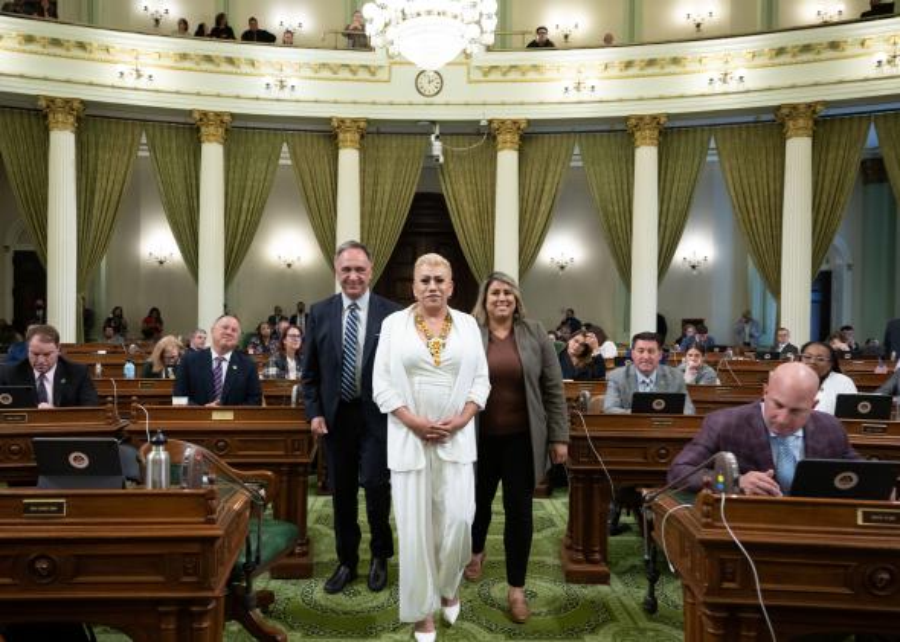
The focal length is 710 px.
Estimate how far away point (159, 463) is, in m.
2.326
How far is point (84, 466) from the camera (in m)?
2.311
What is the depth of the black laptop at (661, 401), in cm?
383.2
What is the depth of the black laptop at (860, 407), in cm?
408.6
